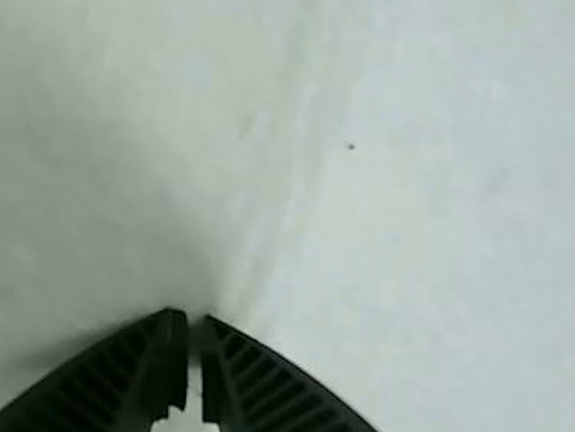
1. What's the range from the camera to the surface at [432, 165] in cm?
14.7 cm.
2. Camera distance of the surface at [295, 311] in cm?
14.7 cm.
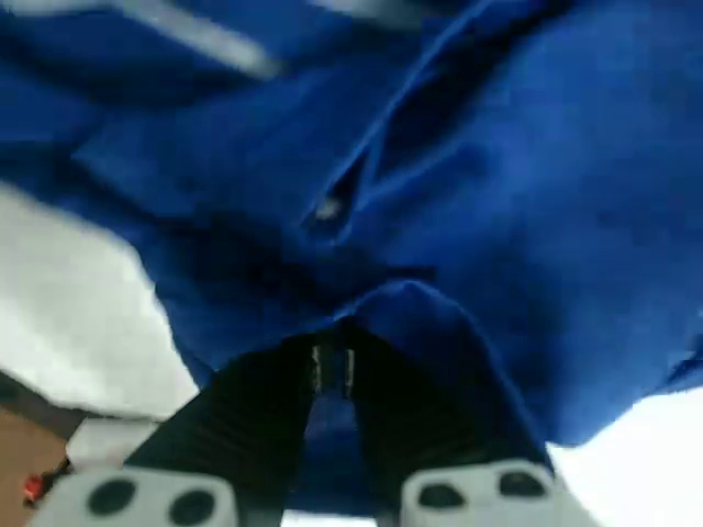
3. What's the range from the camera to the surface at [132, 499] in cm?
7.0 cm.
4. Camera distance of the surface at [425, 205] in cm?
11.9 cm.
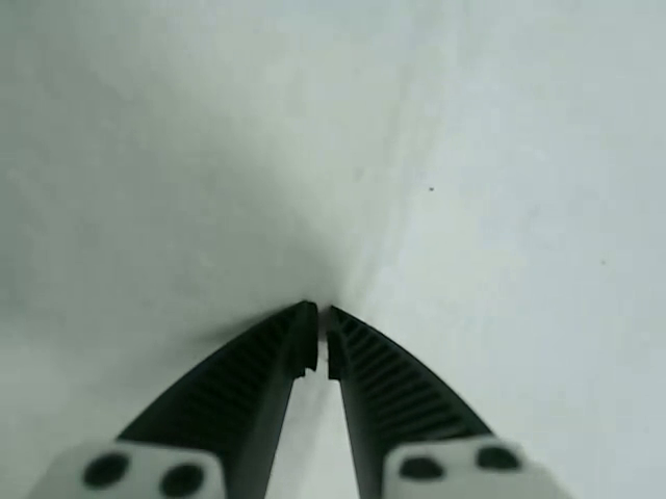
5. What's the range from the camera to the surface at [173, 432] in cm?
8.5 cm.
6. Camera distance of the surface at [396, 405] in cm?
9.2 cm.
